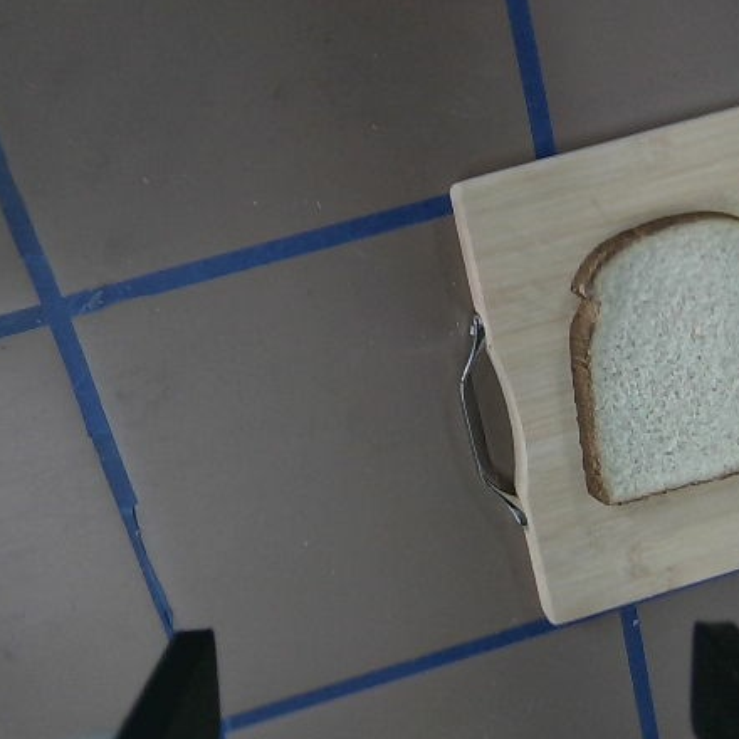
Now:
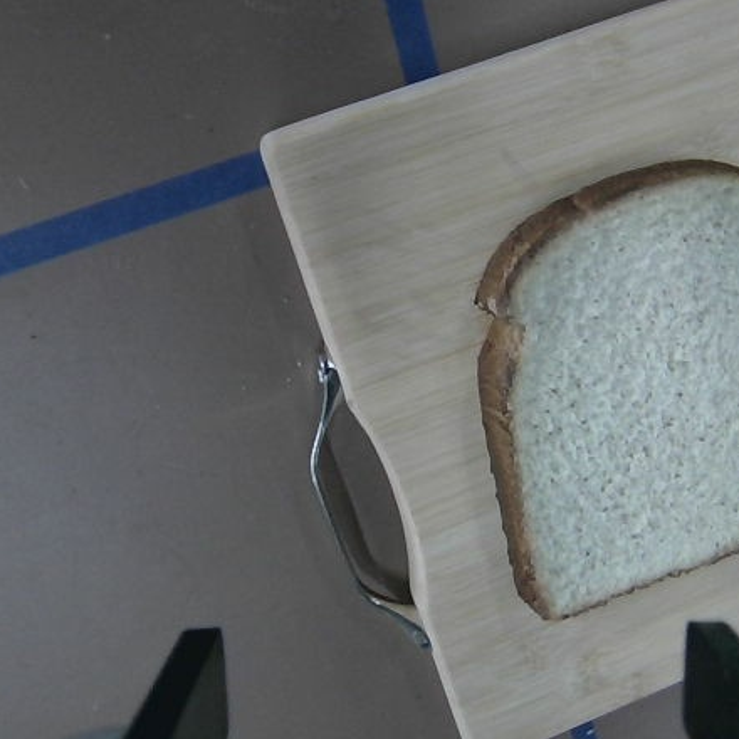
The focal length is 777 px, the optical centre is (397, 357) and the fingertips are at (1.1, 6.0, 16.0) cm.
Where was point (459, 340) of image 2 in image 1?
[559, 312]
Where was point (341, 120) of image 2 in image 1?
[499, 177]
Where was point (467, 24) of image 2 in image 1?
[576, 128]
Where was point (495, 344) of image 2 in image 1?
[582, 314]
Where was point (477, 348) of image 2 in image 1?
[570, 318]
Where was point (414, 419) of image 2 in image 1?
[528, 360]
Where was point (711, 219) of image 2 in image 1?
[719, 246]
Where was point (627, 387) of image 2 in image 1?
[664, 348]
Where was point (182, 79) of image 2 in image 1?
[409, 152]
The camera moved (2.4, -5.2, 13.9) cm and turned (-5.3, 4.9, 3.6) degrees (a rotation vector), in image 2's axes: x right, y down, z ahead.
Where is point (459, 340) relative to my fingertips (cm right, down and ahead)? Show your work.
Same point in image 1: (559, 312)
Lens distortion: small
Without the rotation = (559, 312) rotated by (5.3, -4.9, -3.6) degrees = (487, 232)
Shift in y = 232 - 340 = -108 px
Pixels from centre = 232 - 357 = -125 px
Depth = (focal length · move down - pixels from centre · move ahead) / shift = (777 · (-5.2) - (-125) · 13.9) / (-108) = (-4040.4 - (-1737.5)) / (-108) = -2302.9 / (-108) = 21.3 cm
Right of the camera = (x - centre x) · depth / focal length = (459 - 397) · 21.3 / 777 = 1.7 cm
Down from the camera = (y - centre y) · depth / focal length = (340 - 357) · 21.3 / 777 = -0.5 cm
Offset = (right, down, depth) - fingertips = (1.7, -0.5, 21.3) - (1.1, 6.0, 16.0) = (0.6, -6.5, 5.3) cm
Would closing now pinch that exact spot? no
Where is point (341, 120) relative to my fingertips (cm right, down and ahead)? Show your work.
Same point in image 1: (499, 177)
Lens distortion: small
Without the rotation = (499, 177) rotated by (5.3, -4.9, -3.6) degrees = (420, 97)
Shift in x = 420 - 341 = 79 px
Pixels from centre = 420 - 397 = 23 px
Depth = (focal length · move right - pixels from centre · move ahead) / shift = (777 · 2.4 - 23 · 13.9) / 79 = (1864.8 - 319.7) / 79 = 1545.1 / 79 = 19.6 cm
Right of the camera = (x - centre x) · depth / focal length = (341 - 397) · 19.6 / 777 = -1.4 cm
Down from the camera = (y - centre y) · depth / focal length = (120 - 357) · 19.6 / 777 = -6.0 cm
Offset = (right, down, depth) - fingertips = (-1.4, -6.0, 19.6) - (1.1, 6.0, 16.0) = (-2.5, -12.0, 3.6) cm
Would closing now pinch that exact spot? no
